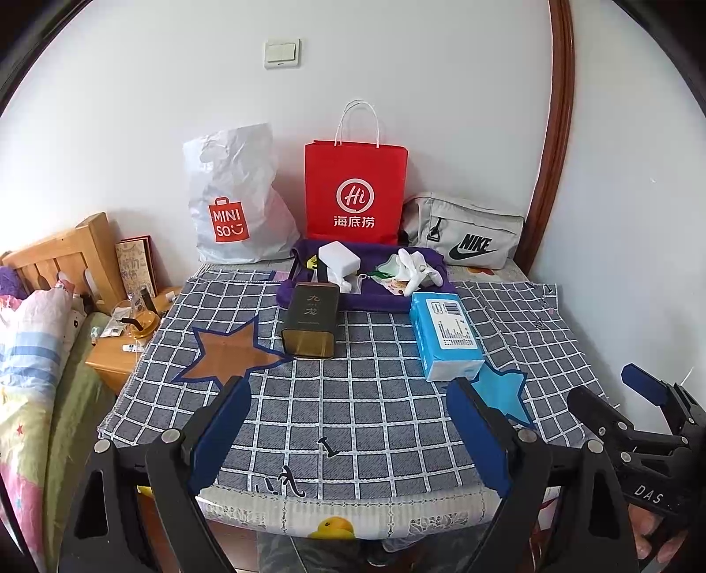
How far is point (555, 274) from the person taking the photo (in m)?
0.67

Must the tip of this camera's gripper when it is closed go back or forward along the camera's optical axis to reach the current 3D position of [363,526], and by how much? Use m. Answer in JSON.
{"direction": "forward", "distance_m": 0.101}

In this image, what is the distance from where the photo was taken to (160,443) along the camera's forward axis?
6.2 cm

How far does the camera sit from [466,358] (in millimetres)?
363

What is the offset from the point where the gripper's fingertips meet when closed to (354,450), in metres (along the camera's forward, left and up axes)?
(0.177, -0.007, -0.146)

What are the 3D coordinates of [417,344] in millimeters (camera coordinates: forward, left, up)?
(444, -116, -63)

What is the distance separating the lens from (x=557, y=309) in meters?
0.61

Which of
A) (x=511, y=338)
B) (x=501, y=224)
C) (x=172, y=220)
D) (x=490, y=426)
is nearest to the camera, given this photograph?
(x=490, y=426)

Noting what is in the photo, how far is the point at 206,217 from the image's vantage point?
1.707ft

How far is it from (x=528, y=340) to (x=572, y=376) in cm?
12.9

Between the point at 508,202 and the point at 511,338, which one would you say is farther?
the point at 508,202

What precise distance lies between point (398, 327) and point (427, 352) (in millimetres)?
108

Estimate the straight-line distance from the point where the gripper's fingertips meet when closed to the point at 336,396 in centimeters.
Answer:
25.5

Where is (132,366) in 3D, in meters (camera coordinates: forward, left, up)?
(0.540, 0.578, -0.161)

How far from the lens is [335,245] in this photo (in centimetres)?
56.3

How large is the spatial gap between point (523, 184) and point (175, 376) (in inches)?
40.10

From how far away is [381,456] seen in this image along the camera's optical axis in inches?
11.92

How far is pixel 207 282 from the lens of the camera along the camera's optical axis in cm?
54.1

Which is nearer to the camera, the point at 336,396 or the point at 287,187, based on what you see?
the point at 336,396

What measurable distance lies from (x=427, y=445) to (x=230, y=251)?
0.55m

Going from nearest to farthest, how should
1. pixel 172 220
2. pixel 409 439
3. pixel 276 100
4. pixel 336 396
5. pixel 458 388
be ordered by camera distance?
pixel 458 388 → pixel 409 439 → pixel 336 396 → pixel 276 100 → pixel 172 220

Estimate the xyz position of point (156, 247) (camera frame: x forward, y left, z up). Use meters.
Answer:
(0.730, 0.647, 0.200)

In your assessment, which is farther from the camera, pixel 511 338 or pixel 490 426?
pixel 511 338

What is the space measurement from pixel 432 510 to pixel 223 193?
63.1 centimetres

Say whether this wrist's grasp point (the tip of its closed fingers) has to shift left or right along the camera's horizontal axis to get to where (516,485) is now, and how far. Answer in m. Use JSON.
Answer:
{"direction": "right", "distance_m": 0.046}

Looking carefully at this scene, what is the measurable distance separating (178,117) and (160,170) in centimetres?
16.9

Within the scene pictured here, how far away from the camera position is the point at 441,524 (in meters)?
0.23
